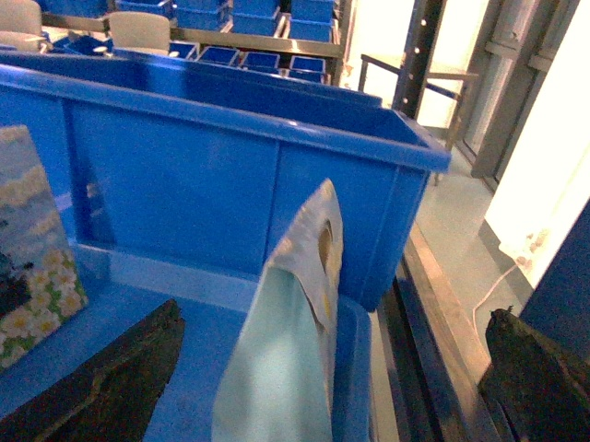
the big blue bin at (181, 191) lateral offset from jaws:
12.1 centimetres to the left.
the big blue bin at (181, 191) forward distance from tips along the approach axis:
22.6 centimetres.
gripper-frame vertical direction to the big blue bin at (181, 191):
Down.
